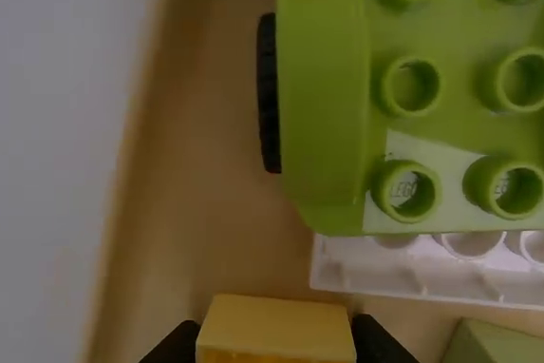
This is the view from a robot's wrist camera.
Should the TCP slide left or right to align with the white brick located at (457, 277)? Should be right.
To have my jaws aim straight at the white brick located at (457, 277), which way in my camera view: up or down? Go up to aim at the white brick located at (457, 277).
